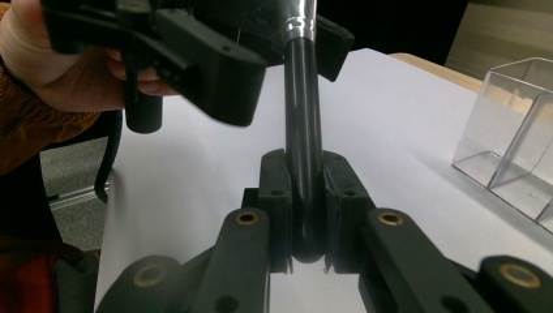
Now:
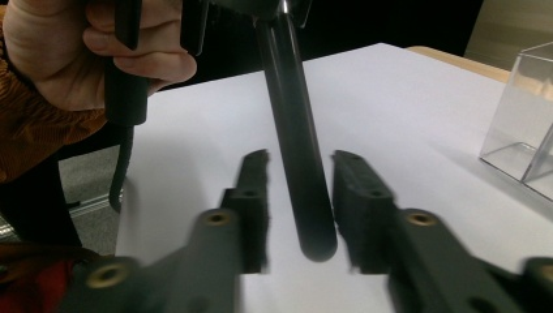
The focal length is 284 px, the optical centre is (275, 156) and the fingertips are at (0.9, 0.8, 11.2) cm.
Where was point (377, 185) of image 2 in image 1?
[352, 185]
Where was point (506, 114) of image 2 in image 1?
[477, 124]
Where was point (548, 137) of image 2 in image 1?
[512, 146]
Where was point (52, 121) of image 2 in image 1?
[47, 122]
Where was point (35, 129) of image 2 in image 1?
[29, 129]
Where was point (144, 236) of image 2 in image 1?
[129, 231]
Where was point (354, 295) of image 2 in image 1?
[330, 294]
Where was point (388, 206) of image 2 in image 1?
[361, 206]
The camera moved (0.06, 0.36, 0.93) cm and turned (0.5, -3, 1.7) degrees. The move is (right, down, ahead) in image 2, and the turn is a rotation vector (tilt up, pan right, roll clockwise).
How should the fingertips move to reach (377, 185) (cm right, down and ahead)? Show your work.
Match in image 1: (352, 185)
Lens distortion: small
Without the rotation = (352, 185) rotated by (-0.5, 3, -1.7) degrees = (369, 185)
Parallax in x = 369 - 377 = -8 px, too small to triangulate
Depth by eye ≈ 8.1 cm
Right of the camera = (x - centre x) * depth / focal length = (377 - 275) * 8.1 / 284 = 2.9 cm
Down from the camera = (y - centre y) * depth / focal length = (185 - 156) * 8.1 / 284 = 0.8 cm
Offset = (right, down, depth) - fingertips = (2.9, 0.8, 8.1) - (0.9, 0.8, 11.2) = (2.0, 0.0, -3.1) cm
Between the fingers? maybe
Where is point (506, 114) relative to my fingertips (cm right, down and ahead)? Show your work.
Match in image 1: (477, 124)
Lens distortion: small
Without the rotation = (477, 124) rotated by (-0.5, 3, -1.7) degrees = (499, 119)
Parallax in x = 499 - 506 = -7 px, too small to triangulate
Depth by eye ≈ 23.1 cm
Right of the camera ≈ 19.1 cm
Down from the camera ≈ -3.5 cm
Offset = (right, down, depth) - fingertips = (19.1, -3.5, 23.1) - (0.9, 0.8, 11.2) = (18.2, -4.3, 11.9) cm
Between the fingers? no
